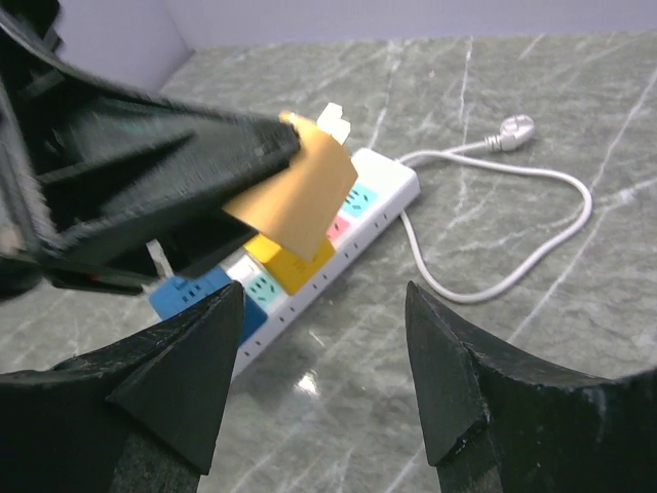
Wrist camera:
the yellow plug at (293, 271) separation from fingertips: 195 millimetres
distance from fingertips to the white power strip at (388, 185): 267 millimetres
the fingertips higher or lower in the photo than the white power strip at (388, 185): lower
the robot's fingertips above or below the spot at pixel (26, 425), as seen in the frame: above
